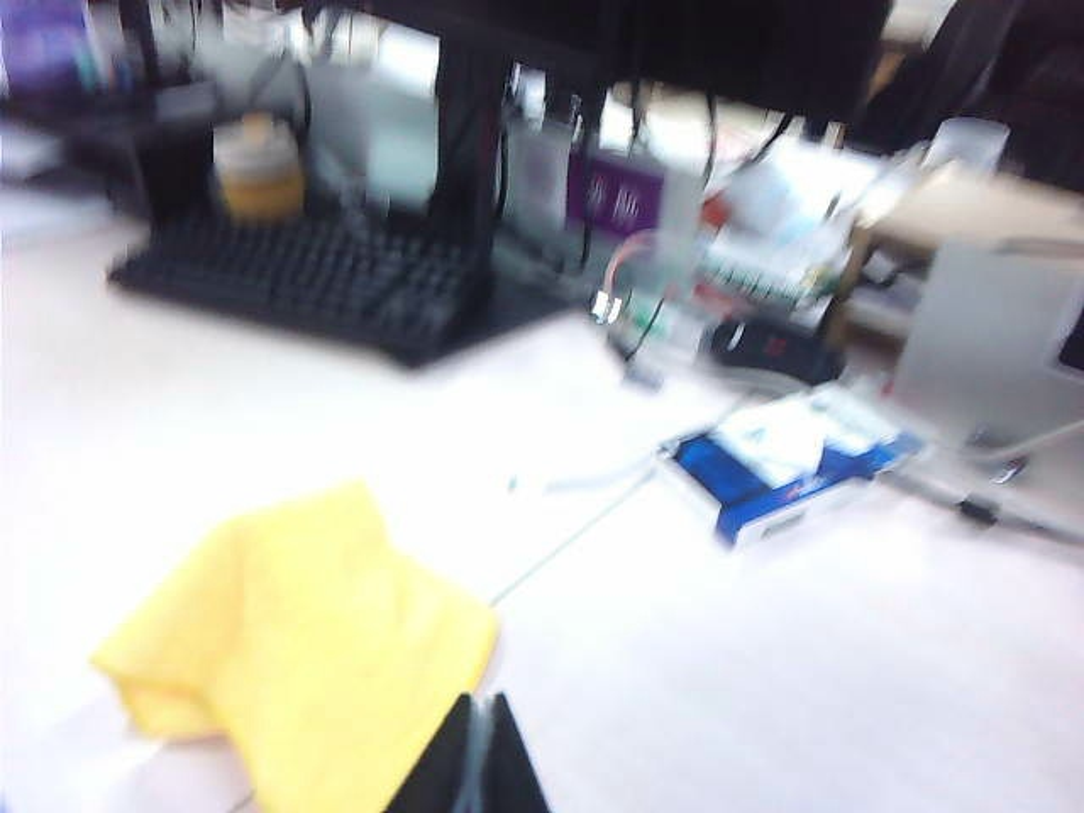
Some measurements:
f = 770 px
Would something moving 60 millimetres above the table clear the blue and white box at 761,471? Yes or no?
Yes.
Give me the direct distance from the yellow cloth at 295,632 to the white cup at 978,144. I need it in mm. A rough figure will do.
Looks like 923 millimetres.
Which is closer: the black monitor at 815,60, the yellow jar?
Pretty sure it's the black monitor.
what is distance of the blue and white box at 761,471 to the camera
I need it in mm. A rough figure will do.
About 549 millimetres from the camera.
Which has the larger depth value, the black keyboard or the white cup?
The farther one is the white cup.
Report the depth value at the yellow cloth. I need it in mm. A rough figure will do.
Looks like 350 millimetres.
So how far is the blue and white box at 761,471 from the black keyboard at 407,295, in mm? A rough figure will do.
roughly 353 millimetres
